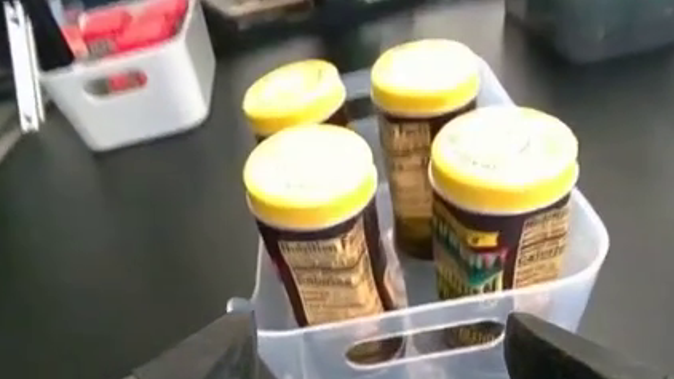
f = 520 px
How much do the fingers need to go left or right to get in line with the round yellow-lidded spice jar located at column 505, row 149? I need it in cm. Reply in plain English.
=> The off-center distance of the round yellow-lidded spice jar located at column 505, row 149 from the gripper centerline is 5.0 centimetres to the right.
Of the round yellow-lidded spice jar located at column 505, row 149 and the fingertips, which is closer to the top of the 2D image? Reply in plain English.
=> The round yellow-lidded spice jar located at column 505, row 149 is nearer the top of the 2D image than the fingertips.
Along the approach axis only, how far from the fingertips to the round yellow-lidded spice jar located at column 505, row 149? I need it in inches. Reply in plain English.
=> The axial distance from the jaws to the round yellow-lidded spice jar located at column 505, row 149 is 3.5 inches.
